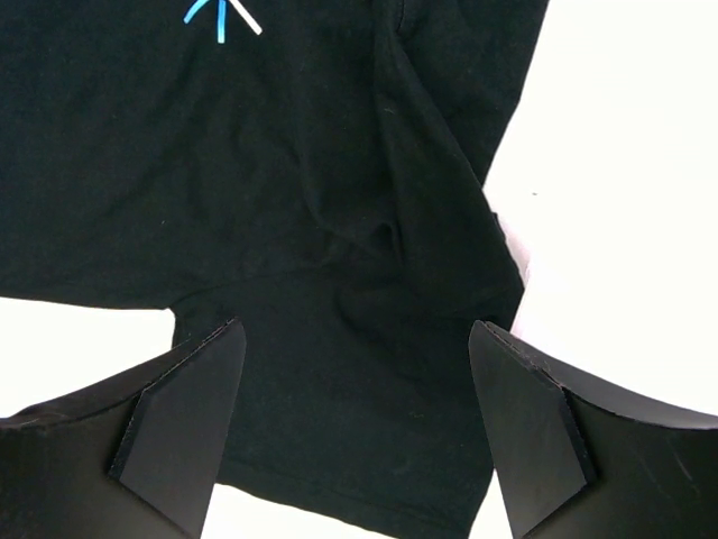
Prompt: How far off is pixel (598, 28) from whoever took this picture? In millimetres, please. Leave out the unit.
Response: 215

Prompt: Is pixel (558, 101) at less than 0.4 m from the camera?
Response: yes

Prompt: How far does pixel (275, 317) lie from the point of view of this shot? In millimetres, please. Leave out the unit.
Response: 255

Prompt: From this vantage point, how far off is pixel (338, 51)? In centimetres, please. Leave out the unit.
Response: 21.8

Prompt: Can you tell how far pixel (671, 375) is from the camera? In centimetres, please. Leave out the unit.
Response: 25.8

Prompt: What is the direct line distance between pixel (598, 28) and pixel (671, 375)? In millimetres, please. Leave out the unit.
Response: 198

